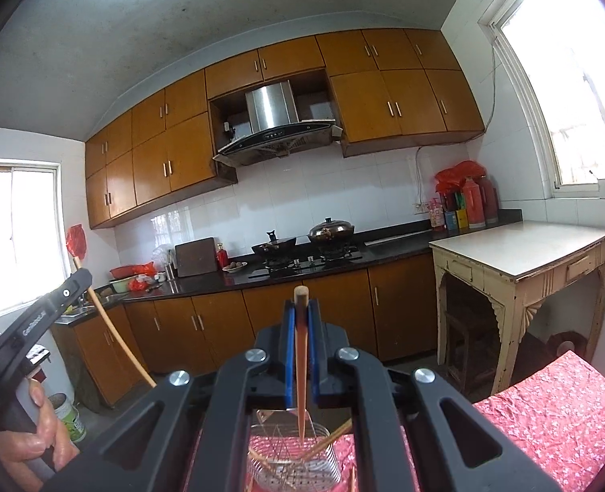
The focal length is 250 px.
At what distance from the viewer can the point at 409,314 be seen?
130.9cm

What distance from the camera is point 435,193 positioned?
5.624 ft

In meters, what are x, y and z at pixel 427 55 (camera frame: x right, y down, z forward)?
(0.929, -1.409, 1.245)

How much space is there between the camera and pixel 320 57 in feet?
4.42

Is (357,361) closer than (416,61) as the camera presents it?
Yes

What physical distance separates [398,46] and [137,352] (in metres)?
3.11

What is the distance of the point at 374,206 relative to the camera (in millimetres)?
1785

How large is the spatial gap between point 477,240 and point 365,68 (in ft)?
4.26

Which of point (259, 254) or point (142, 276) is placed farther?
point (142, 276)

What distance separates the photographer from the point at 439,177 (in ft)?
5.34

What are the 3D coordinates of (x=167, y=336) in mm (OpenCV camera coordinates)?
(-982, 653, 1516)

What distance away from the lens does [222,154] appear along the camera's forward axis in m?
1.44

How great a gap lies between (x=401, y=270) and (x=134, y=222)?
2394mm

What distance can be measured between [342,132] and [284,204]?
69.7 cm

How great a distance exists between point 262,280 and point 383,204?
105.3 cm

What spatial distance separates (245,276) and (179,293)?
1.526ft

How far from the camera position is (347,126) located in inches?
54.81

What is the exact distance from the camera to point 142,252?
6.825ft

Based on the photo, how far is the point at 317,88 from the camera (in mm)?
1654

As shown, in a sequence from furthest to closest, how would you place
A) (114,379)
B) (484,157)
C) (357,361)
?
(484,157) → (114,379) → (357,361)

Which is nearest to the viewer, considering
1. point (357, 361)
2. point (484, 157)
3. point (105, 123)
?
point (357, 361)

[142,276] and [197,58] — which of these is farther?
[142,276]

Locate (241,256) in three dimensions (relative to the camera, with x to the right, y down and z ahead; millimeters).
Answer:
(-489, 80, 1942)
